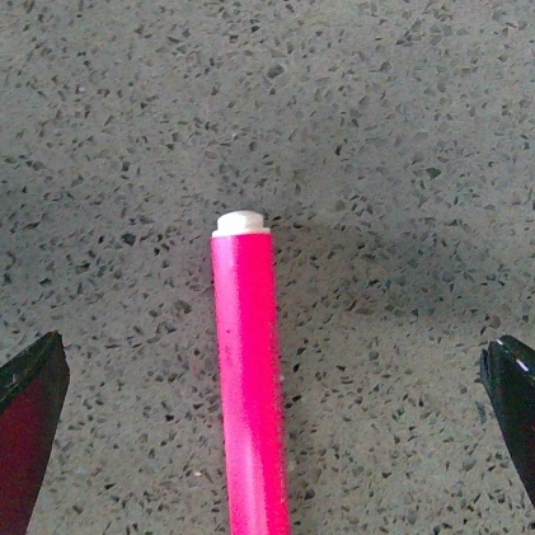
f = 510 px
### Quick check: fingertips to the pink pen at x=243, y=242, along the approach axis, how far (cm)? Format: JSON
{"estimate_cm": 3.1}

